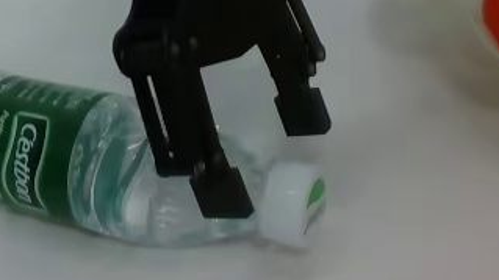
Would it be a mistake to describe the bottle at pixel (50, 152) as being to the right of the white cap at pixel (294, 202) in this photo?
Yes

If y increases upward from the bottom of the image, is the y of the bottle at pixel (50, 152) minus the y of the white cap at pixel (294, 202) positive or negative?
Positive

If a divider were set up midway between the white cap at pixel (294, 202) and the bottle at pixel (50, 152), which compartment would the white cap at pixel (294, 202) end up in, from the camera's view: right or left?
Right

